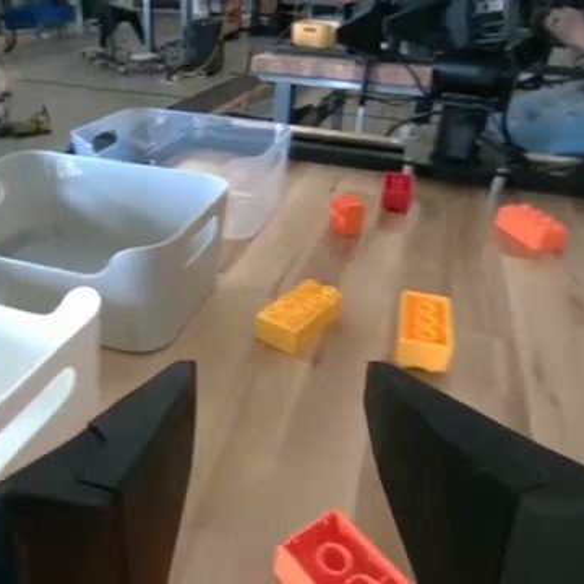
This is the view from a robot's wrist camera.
> If this photo were flipped top-to-bottom, on which side of centre would the orange block at (x=524, y=221) be: left or right?
right
> If you edit the photo so the yellow-orange block at (x=294, y=318) and the orange block at (x=524, y=221) trade places, would the yellow-orange block at (x=294, y=318) then be on the right or left of the orange block at (x=524, y=221)?
right
> If an ultrasonic sensor beside the lens pinged both, which echo would return first: the orange block at (x=524, y=221) or the yellow-orange block at (x=294, y=318)?
the yellow-orange block
> If the image is read out row by row starting from the top, is the orange-red block at (x=347, y=205) reached before the yellow-orange block at (x=294, y=318)?
yes
